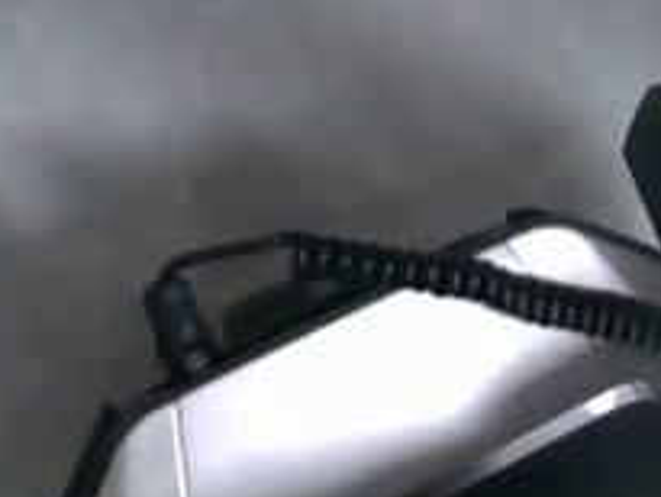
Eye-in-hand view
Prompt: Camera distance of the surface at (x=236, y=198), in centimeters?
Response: 69.3 centimetres

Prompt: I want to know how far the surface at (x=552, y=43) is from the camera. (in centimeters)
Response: 75.4 centimetres

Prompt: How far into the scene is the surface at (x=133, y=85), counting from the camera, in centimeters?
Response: 66.7 centimetres

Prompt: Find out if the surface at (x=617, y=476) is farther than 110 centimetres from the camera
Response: no

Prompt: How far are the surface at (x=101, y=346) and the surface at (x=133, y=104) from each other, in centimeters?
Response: 15.8 centimetres

